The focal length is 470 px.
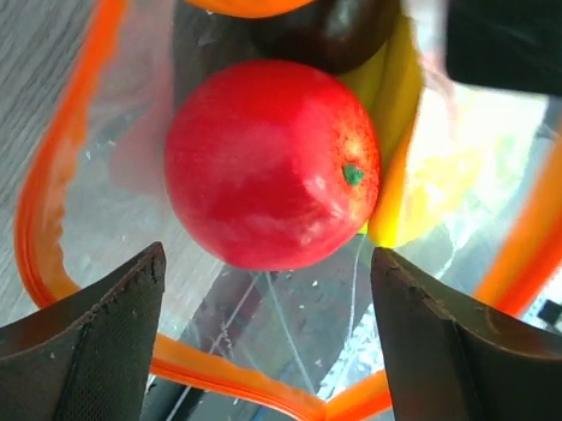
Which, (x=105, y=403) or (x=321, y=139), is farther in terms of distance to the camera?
(x=321, y=139)

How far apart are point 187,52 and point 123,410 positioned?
5.63 inches

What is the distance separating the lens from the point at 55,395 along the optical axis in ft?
0.248

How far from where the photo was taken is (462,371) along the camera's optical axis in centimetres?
7.6

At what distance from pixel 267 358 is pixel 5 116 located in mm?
220

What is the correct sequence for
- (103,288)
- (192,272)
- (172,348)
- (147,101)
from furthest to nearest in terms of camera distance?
1. (192,272)
2. (147,101)
3. (172,348)
4. (103,288)

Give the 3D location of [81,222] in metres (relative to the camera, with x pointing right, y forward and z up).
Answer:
(-0.085, 0.200, -0.005)

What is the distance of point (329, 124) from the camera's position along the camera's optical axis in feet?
0.520

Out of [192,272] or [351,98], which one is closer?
[351,98]

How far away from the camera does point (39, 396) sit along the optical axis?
0.070 meters

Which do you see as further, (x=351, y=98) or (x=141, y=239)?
(x=141, y=239)

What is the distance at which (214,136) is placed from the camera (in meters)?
0.160

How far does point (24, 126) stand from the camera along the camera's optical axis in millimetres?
170

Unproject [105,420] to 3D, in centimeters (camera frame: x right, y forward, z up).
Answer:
(-3.6, 9.8, -4.3)

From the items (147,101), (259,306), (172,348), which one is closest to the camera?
(172,348)

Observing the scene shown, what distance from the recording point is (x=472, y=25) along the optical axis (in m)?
0.048

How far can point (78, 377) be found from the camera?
8.4cm

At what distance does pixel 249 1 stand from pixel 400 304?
0.099 m

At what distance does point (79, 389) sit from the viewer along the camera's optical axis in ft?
0.278

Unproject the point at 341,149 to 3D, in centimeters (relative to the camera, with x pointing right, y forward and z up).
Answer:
(2.1, 16.0, 2.1)

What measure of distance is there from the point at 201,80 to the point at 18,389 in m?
0.163

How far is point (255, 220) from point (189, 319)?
125mm

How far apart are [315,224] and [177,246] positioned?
10.0 centimetres
